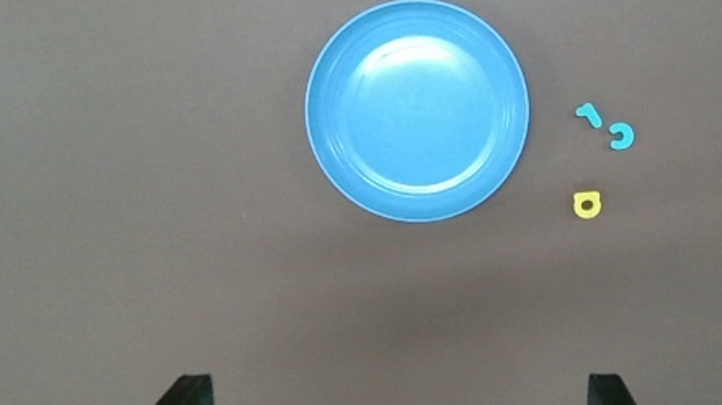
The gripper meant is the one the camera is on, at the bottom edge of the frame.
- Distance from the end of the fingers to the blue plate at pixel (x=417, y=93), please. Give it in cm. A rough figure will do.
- 42 centimetres
